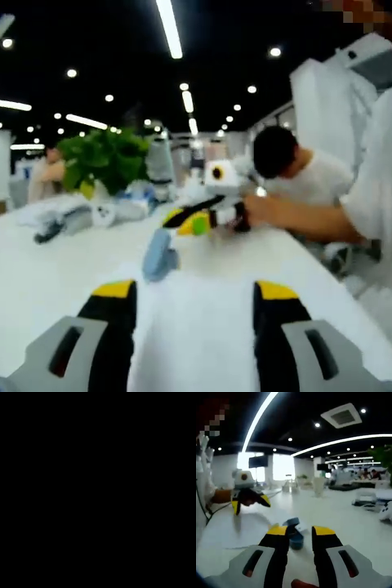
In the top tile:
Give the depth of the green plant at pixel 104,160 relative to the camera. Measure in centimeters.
~37.6 cm
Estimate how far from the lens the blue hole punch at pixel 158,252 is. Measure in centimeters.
~19.4 cm
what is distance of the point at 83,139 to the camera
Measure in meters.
~0.391 m
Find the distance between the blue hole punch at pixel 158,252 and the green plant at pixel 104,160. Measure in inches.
~11.6 in
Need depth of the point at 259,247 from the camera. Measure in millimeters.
~281 mm
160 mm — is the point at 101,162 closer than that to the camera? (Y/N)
N
